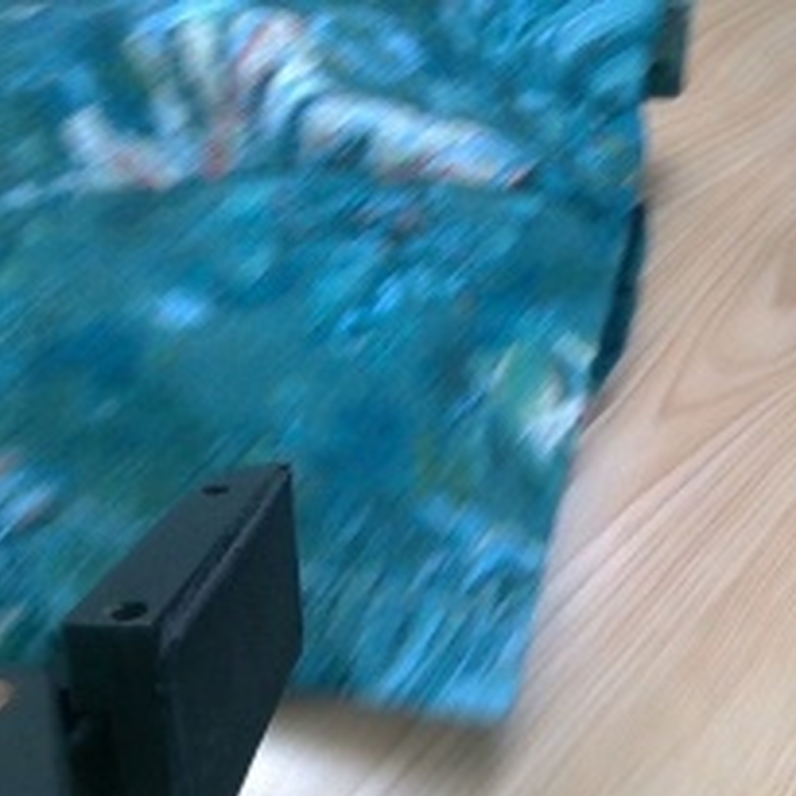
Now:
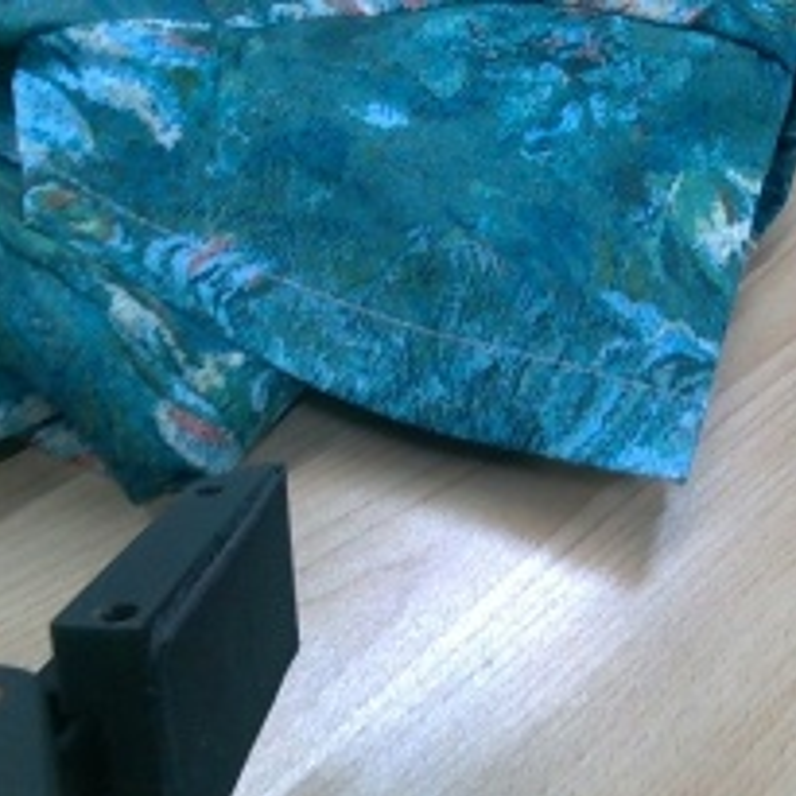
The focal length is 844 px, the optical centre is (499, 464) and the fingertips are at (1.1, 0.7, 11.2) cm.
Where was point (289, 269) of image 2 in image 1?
[73, 496]
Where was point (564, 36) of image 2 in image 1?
[384, 203]
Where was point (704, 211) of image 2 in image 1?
[531, 396]
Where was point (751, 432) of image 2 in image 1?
[588, 619]
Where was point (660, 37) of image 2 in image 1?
[485, 200]
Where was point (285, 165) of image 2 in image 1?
[69, 371]
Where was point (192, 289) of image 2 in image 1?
out of view
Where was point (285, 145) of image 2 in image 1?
[68, 349]
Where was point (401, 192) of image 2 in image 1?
[200, 400]
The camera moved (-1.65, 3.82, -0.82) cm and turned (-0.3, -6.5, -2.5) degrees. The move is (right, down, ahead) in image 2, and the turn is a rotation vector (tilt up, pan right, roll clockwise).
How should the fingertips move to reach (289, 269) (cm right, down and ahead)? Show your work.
Match in image 1: (73, 496)
Lens distortion: small
Corrected for the turn = (73, 496) rotated by (0.3, 6.5, 2.5) degrees = (186, 474)
Shift in y = 474 - 269 = 205 px
Pixels from centre = 474 - 464 = 10 px
Depth = (focal length · move down - pixels from centre · move ahead) / shift = (844 · 3.82 - 10 · (-0.82)) / 205 = (3224.08 - (-8.2)) / 205 = 3232.28 / 205 = 15.8 cm
Right of the camera = (x - centre x) · depth / focal length = (289 - 499) · 15.8 / 844 = -3.9 cm
Down from the camera = (y - centre y) · depth / focal length = (269 - 464) · 15.8 / 844 = -3.7 cm
From the fingertips = (right, down, depth) - fingertips = (-3.9, -3.7, 15.8) - (1.1, 0.7, 11.2) = (-5.0, -4.4, 4.6) cm
Between the fingers? no
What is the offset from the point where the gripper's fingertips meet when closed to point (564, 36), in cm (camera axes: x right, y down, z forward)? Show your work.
Match in image 1: (384, 203)
Lens distortion: small
Corrected for the turn = (384, 203) rotated by (0.3, 6.5, 2.5) degrees = (492, 198)
Shift in y = 198 - 36 = 162 px
Pixels from centre = 198 - 464 = -266 px
Depth = (focal length · move down - pixels from centre · move ahead) / shift = (844 · 3.82 - (-266) · (-0.82)) / 162 = (3224.08 - 218.12) / 162 = 3005.96 / 162 = 18.6 cm
Right of the camera = (x - centre x) · depth / focal length = (564 - 499) · 18.6 / 844 = 1.4 cm
Down from the camera = (y - centre y) · depth / focal length = (36 - 464) · 18.6 / 844 = -9.4 cm
From the fingertips = (right, down, depth) - fingertips = (1.4, -9.4, 18.6) - (1.1, 0.7, 11.2) = (0.3, -10.1, 7.4) cm
Between the fingers? no
